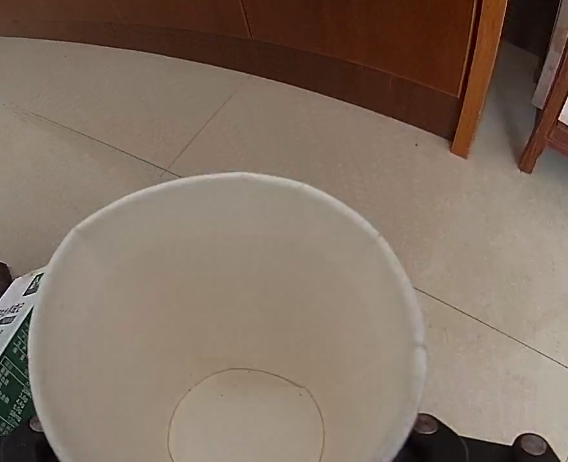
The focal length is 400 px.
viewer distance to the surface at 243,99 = 75.1 cm.
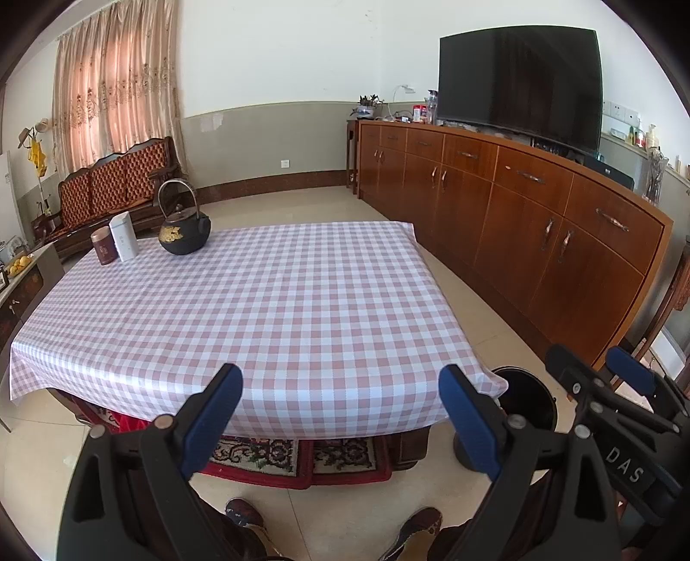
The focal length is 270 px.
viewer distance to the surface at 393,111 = 193.9 cm.
